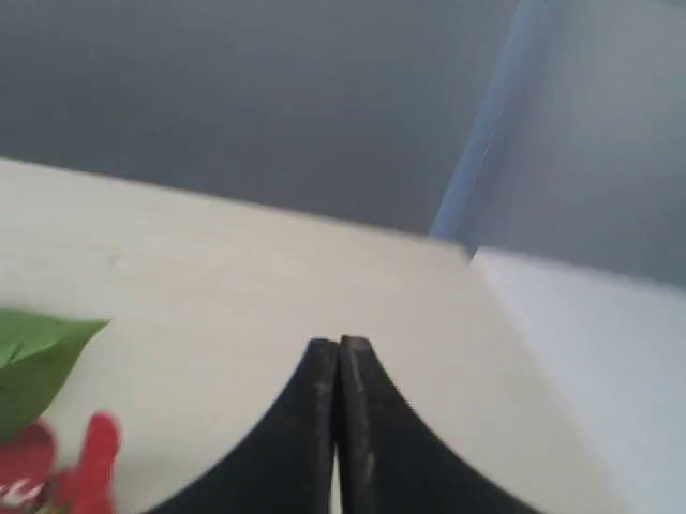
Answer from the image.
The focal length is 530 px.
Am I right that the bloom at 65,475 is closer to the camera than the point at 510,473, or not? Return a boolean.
True
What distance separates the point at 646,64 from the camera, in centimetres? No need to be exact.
103 cm.
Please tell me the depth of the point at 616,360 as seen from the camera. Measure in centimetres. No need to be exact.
59 cm.
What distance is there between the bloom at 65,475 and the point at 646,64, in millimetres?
1142 mm.
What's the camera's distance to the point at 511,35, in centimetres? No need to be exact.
97 cm.
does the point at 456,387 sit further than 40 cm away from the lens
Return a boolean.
True
